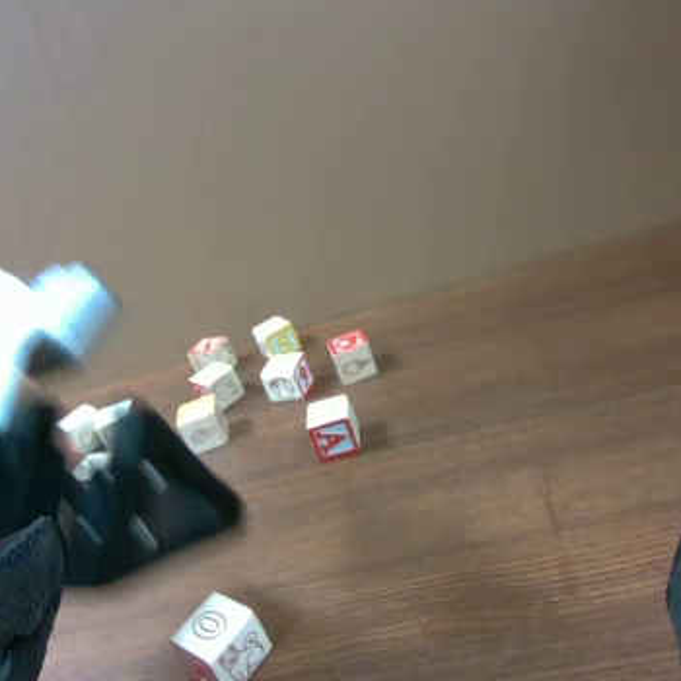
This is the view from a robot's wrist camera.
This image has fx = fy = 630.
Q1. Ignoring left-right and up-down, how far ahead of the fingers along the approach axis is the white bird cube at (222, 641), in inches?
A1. 5.0

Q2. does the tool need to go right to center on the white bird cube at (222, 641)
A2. no

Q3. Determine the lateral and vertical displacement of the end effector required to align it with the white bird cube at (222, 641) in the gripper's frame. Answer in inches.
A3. 2.6 left, 6.9 down

